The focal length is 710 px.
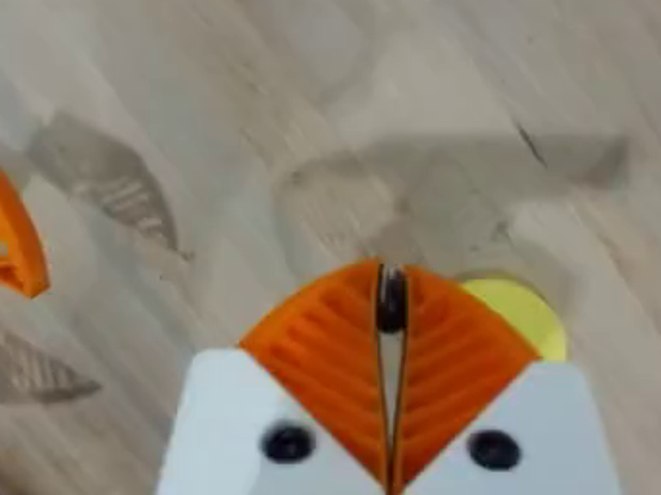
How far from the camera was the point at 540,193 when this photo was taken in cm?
42.6

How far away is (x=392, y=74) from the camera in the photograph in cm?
42.2

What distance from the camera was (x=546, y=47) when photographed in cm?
41.7

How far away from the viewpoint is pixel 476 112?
0.423 m

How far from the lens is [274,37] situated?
1.385 ft

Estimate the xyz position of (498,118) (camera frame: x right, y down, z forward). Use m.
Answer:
(0.102, -0.078, 0.422)

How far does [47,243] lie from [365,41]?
0.228 metres

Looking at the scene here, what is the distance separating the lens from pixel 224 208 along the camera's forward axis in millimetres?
434

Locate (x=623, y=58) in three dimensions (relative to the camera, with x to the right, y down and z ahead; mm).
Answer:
(176, -114, 416)

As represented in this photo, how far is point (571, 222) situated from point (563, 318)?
0.061 metres

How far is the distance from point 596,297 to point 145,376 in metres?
0.286

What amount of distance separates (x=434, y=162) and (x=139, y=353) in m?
0.217

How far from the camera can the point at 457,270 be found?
433 mm

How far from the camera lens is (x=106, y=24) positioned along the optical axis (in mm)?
424

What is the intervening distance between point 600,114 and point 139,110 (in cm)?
27.7

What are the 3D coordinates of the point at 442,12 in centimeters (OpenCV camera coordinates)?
(6.7, -14.0, 41.7)

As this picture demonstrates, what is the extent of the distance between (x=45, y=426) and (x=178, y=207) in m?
0.164

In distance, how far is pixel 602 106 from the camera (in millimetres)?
419
